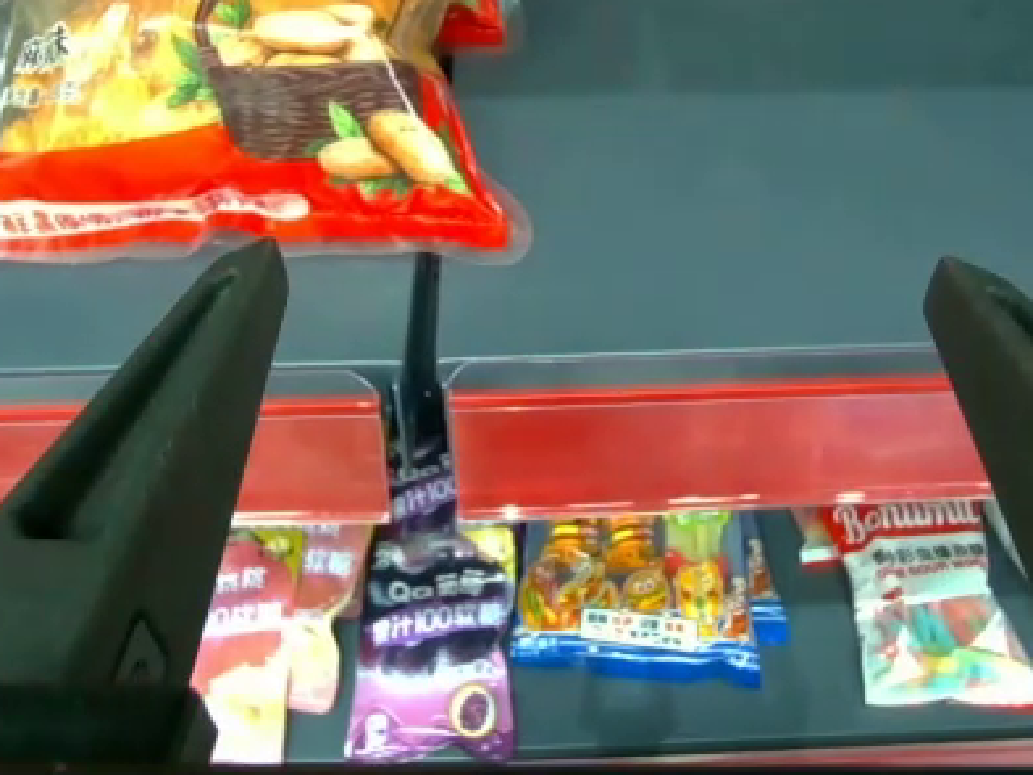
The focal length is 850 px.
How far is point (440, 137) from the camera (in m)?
0.268
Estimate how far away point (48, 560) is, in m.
0.073
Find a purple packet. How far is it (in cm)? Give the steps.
Location: (429, 702)
Edge pixels: (362, 648), (501, 646)
Span in pixels = √((501 − 362)² + (648 − 646)²) = 139 px
Actual span ≈ 10.0 cm
Distance = focal length × actual span ÷ span in pixels = 850 × 10.0 ÷ 139 = 61.2 cm
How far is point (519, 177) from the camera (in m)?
0.302
